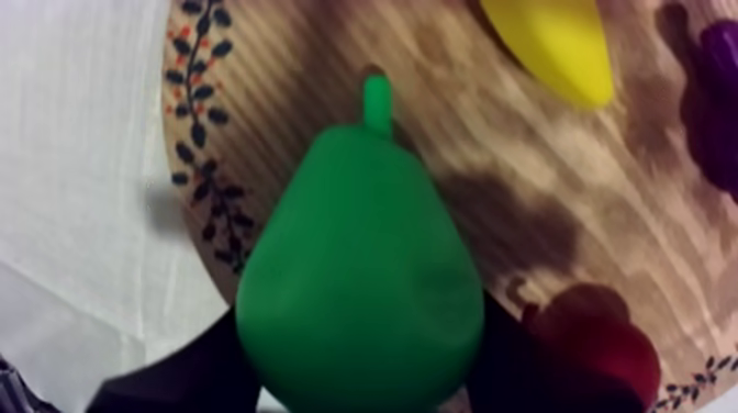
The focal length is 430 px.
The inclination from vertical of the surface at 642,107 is 90 deg.
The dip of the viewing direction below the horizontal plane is 67 deg.
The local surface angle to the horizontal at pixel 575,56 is 18 deg.
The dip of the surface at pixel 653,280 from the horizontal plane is 1 deg.
